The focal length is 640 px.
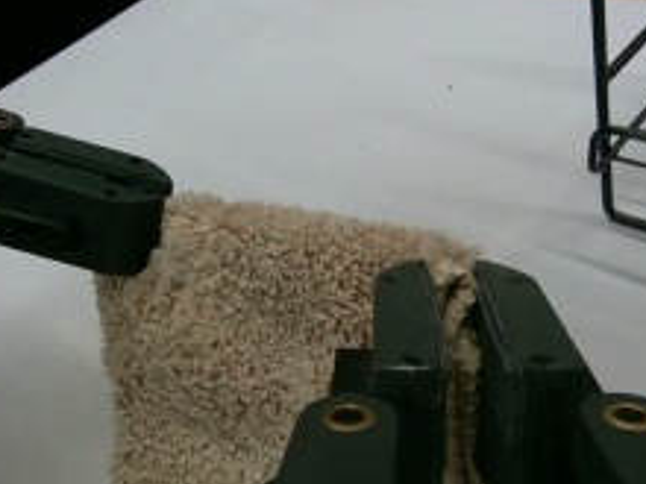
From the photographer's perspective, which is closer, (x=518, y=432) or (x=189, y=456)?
(x=518, y=432)

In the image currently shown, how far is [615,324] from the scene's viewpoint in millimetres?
217

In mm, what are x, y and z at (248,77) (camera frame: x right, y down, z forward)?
(-49, -112, 450)

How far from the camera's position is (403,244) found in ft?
0.37

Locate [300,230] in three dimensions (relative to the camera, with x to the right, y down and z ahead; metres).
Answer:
(-0.004, -0.002, 0.134)

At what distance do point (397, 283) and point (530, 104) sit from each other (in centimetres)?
26.0

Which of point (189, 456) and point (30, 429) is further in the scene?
point (30, 429)

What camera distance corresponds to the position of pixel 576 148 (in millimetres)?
290

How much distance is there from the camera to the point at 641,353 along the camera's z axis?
20.5 centimetres

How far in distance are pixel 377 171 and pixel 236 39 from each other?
232mm

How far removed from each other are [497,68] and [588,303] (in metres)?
0.18

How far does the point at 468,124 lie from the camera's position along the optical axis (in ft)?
1.08

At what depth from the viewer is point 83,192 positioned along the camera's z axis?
159mm

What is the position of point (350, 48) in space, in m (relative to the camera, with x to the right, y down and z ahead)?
(0.020, -0.129, 0.434)

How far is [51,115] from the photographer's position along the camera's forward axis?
509 millimetres

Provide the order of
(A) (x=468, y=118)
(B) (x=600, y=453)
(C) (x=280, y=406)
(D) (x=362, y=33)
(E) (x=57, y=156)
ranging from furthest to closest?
(D) (x=362, y=33) → (A) (x=468, y=118) → (E) (x=57, y=156) → (C) (x=280, y=406) → (B) (x=600, y=453)

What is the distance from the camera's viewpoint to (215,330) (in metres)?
0.15

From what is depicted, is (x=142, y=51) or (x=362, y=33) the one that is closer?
(x=362, y=33)

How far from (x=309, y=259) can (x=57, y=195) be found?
67mm

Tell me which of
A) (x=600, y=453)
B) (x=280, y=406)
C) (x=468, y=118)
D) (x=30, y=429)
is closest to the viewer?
(x=600, y=453)

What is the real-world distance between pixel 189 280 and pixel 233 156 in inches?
8.91

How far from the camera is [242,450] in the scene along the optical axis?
163 mm

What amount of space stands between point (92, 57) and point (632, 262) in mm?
487
